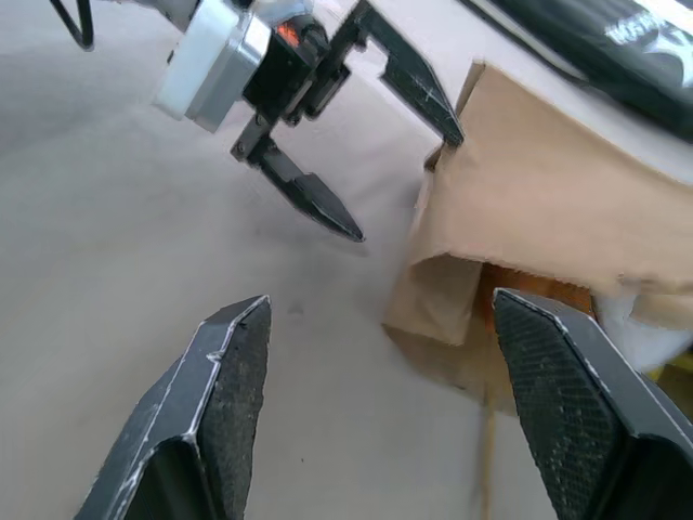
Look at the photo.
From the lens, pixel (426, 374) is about 218 mm away.
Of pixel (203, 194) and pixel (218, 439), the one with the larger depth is pixel (203, 194).
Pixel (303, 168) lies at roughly 275 mm from the camera.
